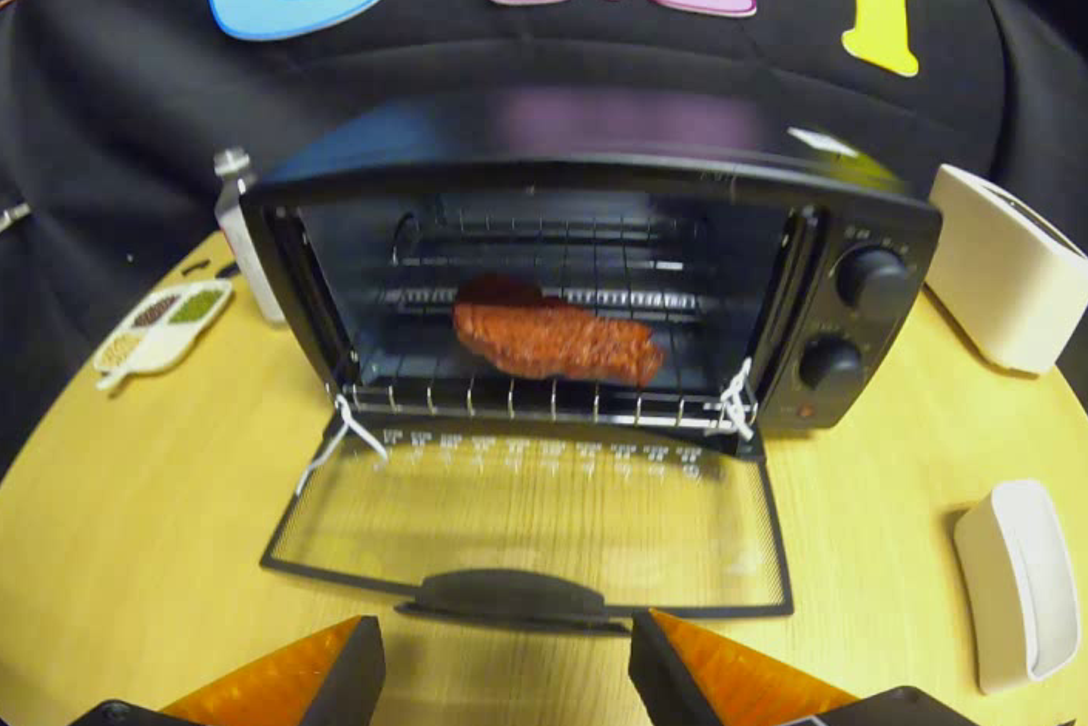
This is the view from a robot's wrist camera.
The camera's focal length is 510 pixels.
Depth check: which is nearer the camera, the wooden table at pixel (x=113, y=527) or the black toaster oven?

the black toaster oven

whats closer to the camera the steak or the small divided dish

the steak

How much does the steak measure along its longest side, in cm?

approximately 10.6 cm

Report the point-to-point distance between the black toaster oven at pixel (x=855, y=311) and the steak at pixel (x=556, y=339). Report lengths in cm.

approximately 15.0 cm

